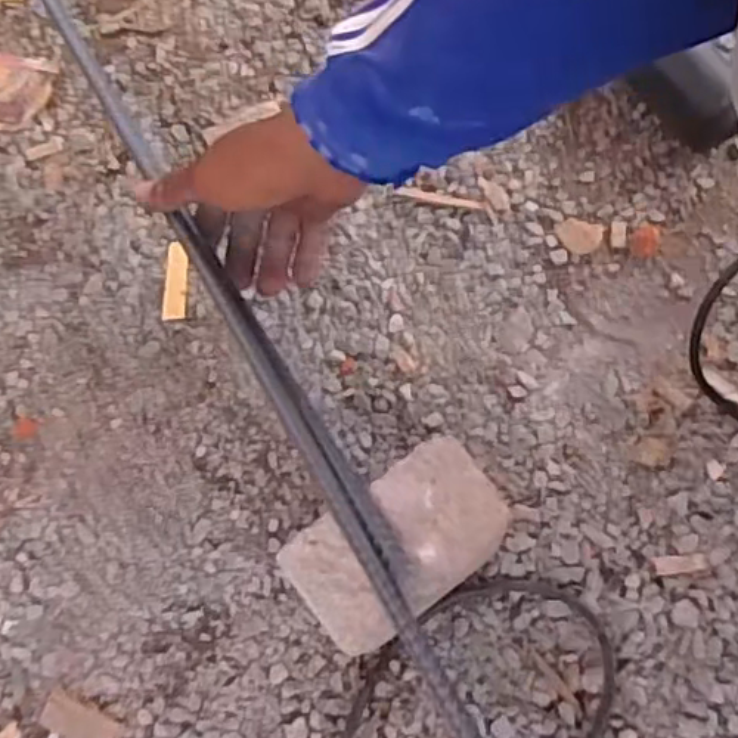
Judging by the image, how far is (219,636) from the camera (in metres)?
0.514

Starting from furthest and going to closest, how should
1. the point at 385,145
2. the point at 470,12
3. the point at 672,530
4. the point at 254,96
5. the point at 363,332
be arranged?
the point at 254,96
the point at 363,332
the point at 672,530
the point at 385,145
the point at 470,12

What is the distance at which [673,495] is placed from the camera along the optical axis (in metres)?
0.512

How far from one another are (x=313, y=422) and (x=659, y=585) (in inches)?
8.50

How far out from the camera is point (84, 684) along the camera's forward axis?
508 mm

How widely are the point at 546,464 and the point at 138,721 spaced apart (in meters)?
0.268

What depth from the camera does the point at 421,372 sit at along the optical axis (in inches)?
21.62

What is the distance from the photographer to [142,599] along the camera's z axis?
20.61 inches

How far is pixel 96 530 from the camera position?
54.3 cm

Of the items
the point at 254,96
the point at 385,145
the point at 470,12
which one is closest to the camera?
the point at 470,12

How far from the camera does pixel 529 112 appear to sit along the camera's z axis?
39.1cm

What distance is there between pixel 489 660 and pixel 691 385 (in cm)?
20.1

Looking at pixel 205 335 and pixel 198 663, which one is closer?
pixel 198 663

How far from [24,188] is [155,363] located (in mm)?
180

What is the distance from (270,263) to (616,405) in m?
0.231

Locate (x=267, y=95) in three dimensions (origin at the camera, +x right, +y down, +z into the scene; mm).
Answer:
(-77, -209, 643)

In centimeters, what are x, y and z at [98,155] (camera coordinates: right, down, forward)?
(-20.0, -15.9, 63.7)

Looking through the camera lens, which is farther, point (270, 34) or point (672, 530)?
point (270, 34)

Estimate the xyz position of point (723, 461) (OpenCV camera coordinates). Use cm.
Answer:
(21.0, 5.4, 51.1)

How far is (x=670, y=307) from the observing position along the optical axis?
553 millimetres

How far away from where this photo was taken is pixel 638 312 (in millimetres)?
556

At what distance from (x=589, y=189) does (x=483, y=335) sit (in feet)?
0.445
